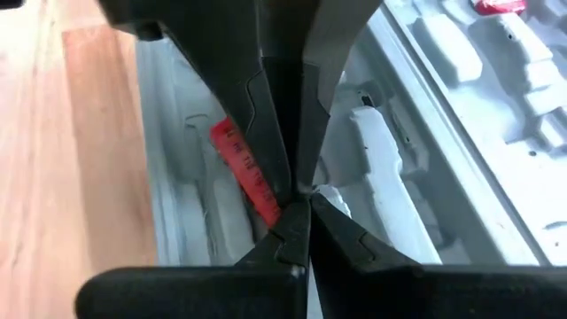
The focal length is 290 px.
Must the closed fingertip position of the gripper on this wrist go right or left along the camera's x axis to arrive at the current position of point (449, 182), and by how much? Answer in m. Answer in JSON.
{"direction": "right", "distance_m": 0.063}

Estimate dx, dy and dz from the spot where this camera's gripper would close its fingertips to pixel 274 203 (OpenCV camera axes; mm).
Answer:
(-14, -1, 5)

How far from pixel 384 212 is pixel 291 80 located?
6.4 centimetres

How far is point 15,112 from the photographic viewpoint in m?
0.15

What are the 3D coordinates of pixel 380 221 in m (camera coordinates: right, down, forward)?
(0.039, 0.025, 0.115)

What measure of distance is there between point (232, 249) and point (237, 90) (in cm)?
6.6

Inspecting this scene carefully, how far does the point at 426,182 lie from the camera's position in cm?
13.3

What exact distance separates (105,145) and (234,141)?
0.08 meters

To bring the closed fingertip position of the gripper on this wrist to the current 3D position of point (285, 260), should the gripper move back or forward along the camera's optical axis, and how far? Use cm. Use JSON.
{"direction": "back", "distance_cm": 5.0}

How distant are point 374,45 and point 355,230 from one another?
118 millimetres

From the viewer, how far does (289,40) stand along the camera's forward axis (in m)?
0.10

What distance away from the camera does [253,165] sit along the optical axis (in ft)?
0.39

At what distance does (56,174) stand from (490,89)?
0.23m

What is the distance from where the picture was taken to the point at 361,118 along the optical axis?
13.9 centimetres

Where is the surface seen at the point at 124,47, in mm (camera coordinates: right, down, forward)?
(-99, -70, 178)

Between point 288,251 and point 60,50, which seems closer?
point 288,251

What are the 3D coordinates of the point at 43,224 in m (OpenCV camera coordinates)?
(-0.110, 0.029, 0.130)

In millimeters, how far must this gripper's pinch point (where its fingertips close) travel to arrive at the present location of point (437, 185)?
63

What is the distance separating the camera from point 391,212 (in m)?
0.12

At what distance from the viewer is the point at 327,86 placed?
10.7cm

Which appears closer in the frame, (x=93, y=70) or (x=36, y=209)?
(x=36, y=209)

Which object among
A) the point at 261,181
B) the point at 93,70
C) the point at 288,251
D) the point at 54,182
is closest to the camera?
the point at 288,251

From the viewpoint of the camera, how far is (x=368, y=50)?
157 mm

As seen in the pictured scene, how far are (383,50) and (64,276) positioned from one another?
0.606ft

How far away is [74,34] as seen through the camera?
0.593ft

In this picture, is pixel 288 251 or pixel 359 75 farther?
pixel 359 75

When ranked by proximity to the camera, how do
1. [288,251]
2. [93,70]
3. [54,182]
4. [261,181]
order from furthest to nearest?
[93,70], [54,182], [261,181], [288,251]
